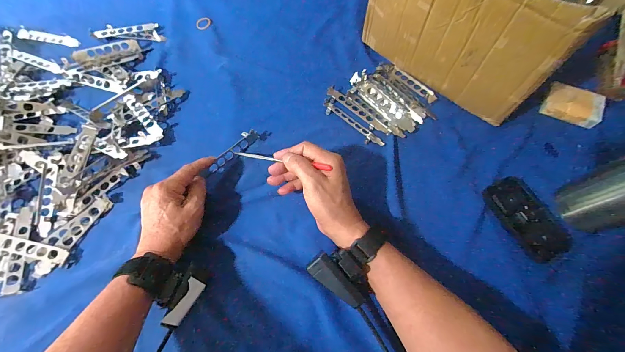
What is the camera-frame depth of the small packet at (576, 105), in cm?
43.4
